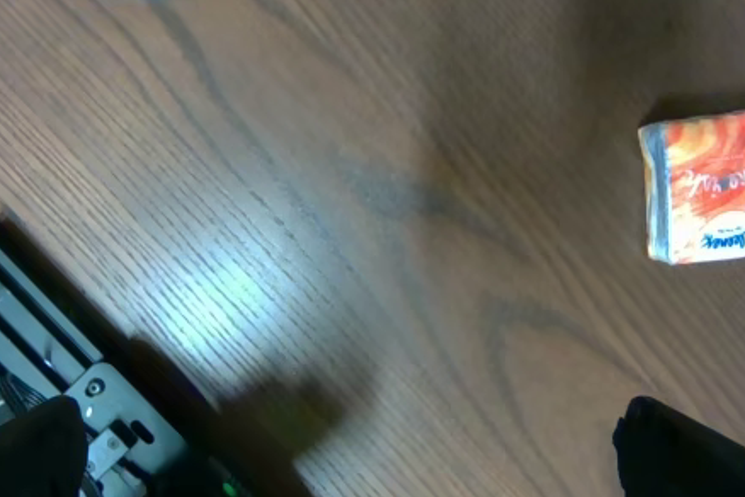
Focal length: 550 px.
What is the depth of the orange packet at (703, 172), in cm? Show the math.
Actual size ≈ 7.1 cm
Edges: (699, 118), (711, 259)
Size in pixels = √((711 − 699)² + (259 − 118)²) = 142 px
Depth = focal length × actual size / size in pixels = 550 × 7.1 / 142 = 27.5 cm
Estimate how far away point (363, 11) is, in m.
0.30
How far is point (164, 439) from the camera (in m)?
0.30
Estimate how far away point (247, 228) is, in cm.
31.6
